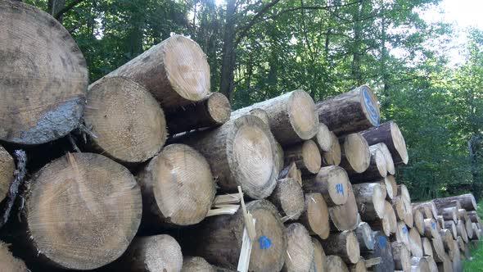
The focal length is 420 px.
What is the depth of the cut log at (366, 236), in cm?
432.8
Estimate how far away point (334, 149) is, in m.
4.289
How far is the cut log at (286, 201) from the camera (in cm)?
324.4
